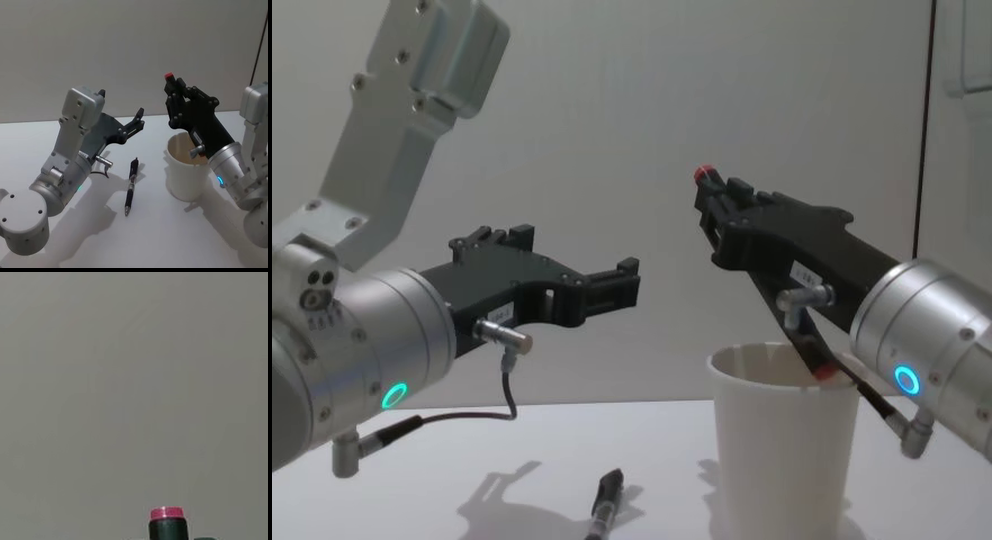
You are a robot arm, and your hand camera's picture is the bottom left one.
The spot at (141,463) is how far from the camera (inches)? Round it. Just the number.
15

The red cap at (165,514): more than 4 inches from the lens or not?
Yes.

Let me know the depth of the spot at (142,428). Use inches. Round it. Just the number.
15

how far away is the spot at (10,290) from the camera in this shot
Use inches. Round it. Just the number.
17

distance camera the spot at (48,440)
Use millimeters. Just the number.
429

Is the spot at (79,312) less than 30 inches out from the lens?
Yes.

